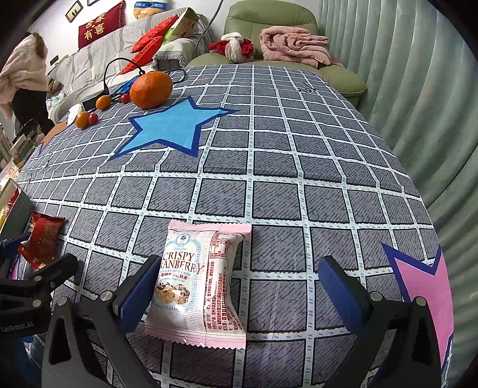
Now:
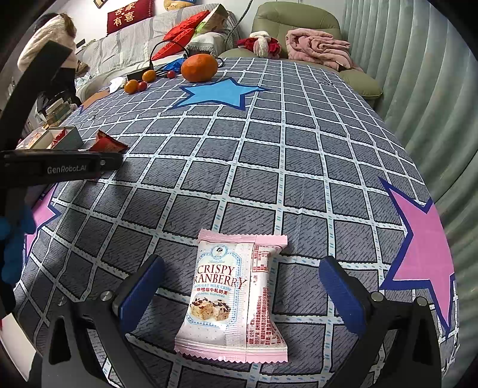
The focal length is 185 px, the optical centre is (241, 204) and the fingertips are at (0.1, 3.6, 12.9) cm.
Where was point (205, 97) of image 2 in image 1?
[153, 135]
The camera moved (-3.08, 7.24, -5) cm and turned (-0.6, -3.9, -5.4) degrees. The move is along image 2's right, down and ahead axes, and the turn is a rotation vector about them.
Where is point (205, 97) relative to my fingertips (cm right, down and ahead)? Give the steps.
Match in image 1: (153, 135)
Lens distortion: too large to triangulate
Depth ≈ 25.6 cm
Right of the camera ≈ -5.7 cm
Down from the camera ≈ -17.1 cm
From the fingertips = (right, down, depth) - fingertips = (-5.7, -17.1, 25.6) - (0.1, 3.6, 12.9) = (-5.8, -20.7, 12.7) cm
Between the fingers? no
